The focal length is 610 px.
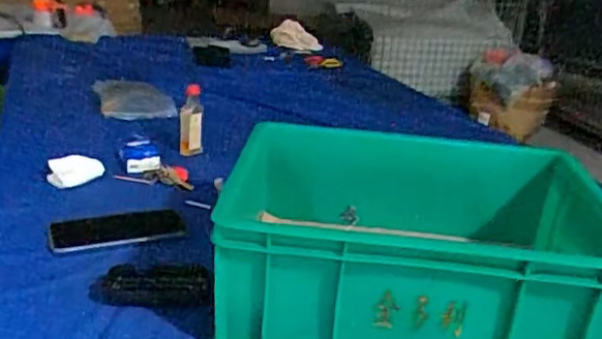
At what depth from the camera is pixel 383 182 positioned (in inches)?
33.34

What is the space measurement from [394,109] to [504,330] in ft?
4.41

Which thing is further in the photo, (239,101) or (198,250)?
(239,101)

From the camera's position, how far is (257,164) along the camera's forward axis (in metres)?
0.85

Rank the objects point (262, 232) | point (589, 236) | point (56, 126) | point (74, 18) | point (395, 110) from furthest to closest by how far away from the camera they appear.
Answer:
point (395, 110) > point (74, 18) > point (56, 126) > point (589, 236) > point (262, 232)

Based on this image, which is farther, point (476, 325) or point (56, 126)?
point (56, 126)

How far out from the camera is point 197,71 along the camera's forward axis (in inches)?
63.29

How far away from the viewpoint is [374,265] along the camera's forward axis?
54.1 cm

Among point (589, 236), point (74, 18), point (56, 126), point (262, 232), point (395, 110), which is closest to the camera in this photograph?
point (262, 232)

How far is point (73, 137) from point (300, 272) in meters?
0.93

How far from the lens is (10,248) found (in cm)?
71.2

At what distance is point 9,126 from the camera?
4.579 ft

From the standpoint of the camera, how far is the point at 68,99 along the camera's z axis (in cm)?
137.2

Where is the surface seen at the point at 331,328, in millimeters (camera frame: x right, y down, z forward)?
(29, 149, 573)

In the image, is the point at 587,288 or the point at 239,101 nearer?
the point at 587,288

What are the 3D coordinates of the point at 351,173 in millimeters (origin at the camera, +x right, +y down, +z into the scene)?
(69, 5, 837)

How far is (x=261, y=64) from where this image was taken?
1822 millimetres

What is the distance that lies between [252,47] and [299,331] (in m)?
1.30

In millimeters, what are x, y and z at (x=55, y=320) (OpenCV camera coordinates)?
(-248, 153, 617)

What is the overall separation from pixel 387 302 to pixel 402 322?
1.14 inches

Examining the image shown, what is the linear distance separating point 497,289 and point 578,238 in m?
0.20

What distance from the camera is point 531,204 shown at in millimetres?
818

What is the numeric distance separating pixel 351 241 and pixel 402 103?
1380 millimetres
